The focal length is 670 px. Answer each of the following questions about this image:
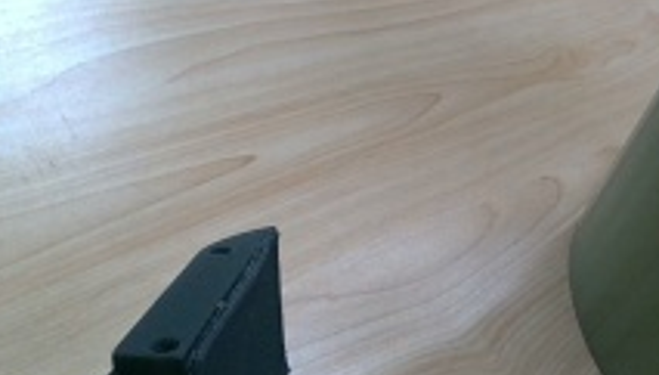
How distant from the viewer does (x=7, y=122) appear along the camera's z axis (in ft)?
0.78

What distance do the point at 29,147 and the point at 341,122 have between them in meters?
0.11

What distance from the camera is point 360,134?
10.81 inches

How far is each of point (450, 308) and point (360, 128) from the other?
8.7 cm

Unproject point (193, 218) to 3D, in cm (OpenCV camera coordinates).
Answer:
(-4.4, 1.1, 22.8)

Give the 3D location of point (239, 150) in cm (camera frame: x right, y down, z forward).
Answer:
(-3.2, -1.3, 25.4)

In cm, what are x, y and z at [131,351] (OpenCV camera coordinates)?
(-2.0, 1.7, 7.2)

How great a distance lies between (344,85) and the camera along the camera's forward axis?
29.3 centimetres

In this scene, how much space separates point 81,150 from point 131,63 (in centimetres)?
4.9

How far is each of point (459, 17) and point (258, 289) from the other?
295 mm

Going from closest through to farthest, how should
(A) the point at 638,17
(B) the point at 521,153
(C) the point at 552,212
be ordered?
(C) the point at 552,212 → (B) the point at 521,153 → (A) the point at 638,17

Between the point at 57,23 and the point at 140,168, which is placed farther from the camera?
the point at 57,23

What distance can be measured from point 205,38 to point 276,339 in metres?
0.21

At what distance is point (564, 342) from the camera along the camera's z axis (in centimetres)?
22.7

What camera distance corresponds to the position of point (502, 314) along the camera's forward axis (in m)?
0.23

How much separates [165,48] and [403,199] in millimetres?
113

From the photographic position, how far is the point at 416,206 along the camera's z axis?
0.836ft

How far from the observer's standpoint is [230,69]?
28.3cm

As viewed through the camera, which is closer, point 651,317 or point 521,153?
point 651,317

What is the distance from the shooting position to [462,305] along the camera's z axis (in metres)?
0.23

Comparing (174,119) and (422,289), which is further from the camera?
(174,119)

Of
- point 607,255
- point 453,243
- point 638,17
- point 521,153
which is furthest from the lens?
point 638,17

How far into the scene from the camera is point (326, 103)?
0.28 meters
